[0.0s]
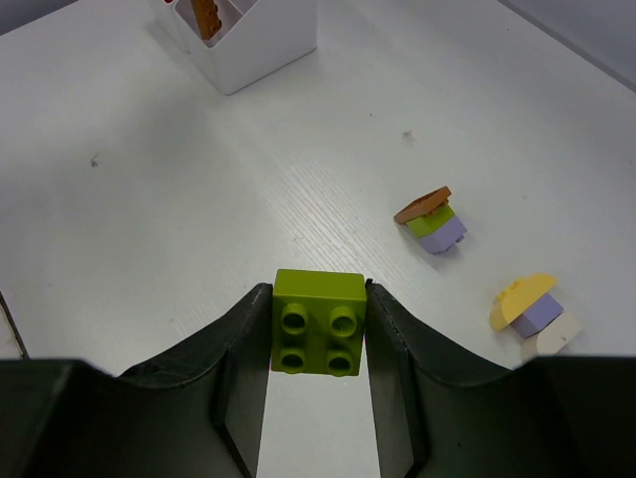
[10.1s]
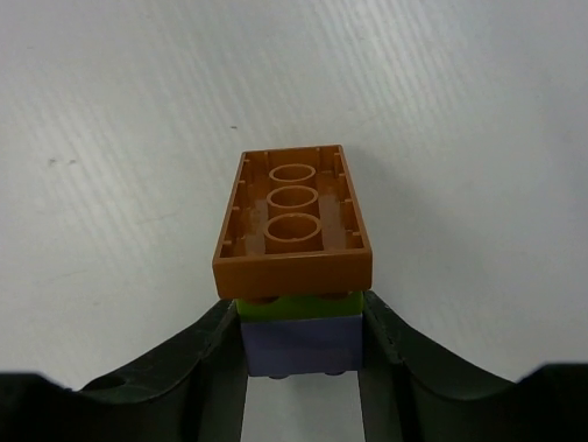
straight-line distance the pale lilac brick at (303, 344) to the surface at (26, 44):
5.5 inches
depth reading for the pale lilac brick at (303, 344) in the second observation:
4.6 inches
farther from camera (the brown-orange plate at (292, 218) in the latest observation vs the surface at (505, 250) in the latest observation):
the surface at (505, 250) in the latest observation
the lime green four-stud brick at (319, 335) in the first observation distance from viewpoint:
5.4 inches
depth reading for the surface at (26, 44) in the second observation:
6.4 inches
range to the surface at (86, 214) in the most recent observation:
6.5 inches
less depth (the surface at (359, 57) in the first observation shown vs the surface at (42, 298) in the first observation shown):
the surface at (42, 298) in the first observation shown
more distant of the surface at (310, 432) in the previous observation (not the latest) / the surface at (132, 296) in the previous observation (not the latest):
the surface at (132, 296) in the previous observation (not the latest)
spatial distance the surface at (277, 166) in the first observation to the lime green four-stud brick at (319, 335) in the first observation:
13.3 inches
